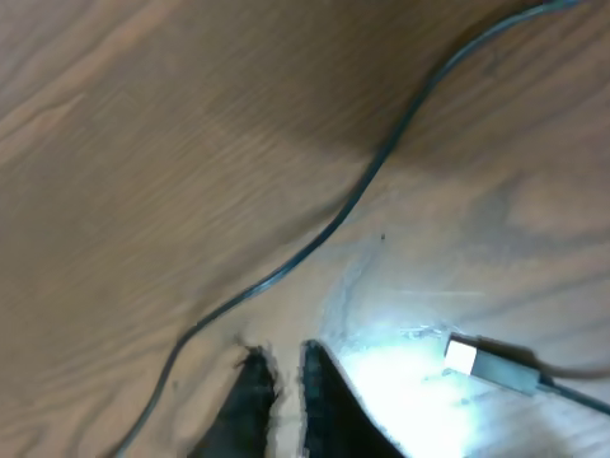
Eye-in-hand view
Between point (281, 205) and point (18, 251), the one closer to the camera is point (281, 205).
The distance from the camera to point (486, 341) comes out to 20.7cm.
In camera coordinates, point (153, 247) has a depth of 25.7cm.
Point (493, 303) appears at a camera distance of 20.5cm.
Of point (446, 235) and point (70, 135), the one in front from the camera's view is point (446, 235).
The Euclidean distance from point (281, 205) to point (70, 135) measures 16.0cm.
